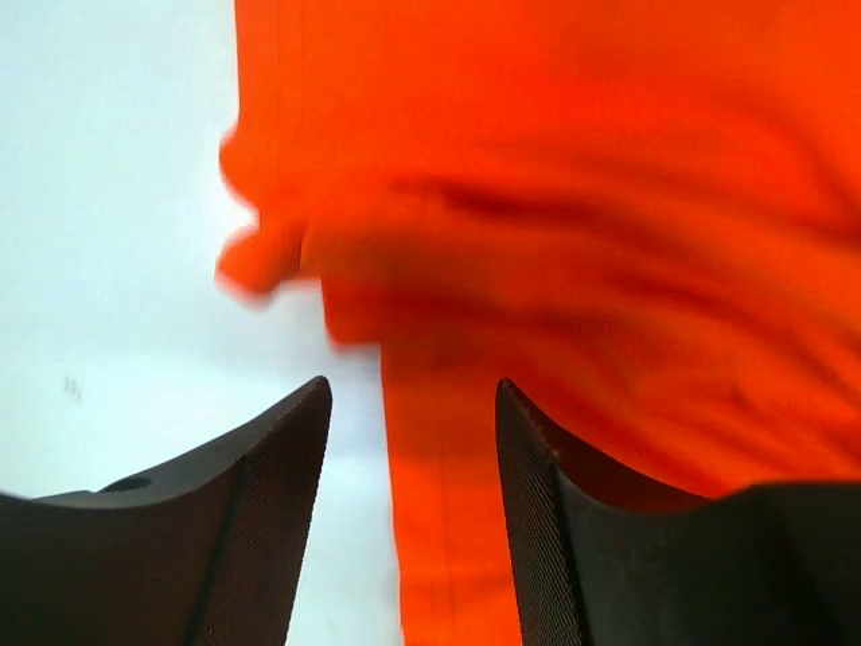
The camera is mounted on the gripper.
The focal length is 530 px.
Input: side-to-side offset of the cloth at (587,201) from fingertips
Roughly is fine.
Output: Right: 45 mm
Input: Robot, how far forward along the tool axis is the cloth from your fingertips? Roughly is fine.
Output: Approx. 27 mm
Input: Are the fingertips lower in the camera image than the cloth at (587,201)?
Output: Yes
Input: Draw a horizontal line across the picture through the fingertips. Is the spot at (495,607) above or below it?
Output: Below
